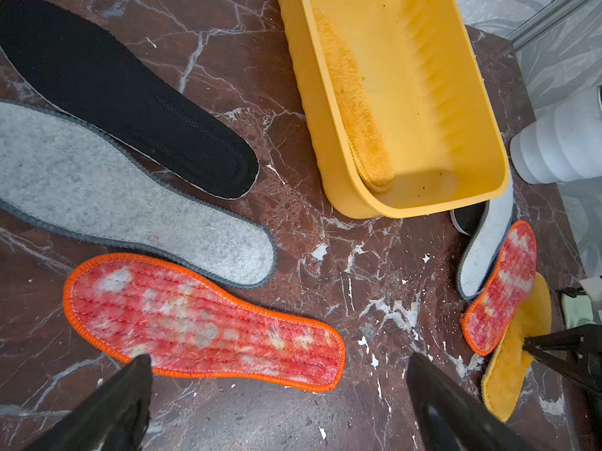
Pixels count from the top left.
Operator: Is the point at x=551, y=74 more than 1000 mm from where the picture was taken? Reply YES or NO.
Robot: NO
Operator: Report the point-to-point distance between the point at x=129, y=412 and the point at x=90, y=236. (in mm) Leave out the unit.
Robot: 154
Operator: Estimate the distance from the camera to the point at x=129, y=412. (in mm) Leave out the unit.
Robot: 78
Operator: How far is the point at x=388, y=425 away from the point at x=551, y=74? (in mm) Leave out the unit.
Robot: 738
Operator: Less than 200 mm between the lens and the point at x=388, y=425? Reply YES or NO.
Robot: NO
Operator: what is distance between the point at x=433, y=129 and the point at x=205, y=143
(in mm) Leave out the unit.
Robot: 326
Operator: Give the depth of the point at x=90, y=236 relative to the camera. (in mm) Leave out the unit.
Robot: 180
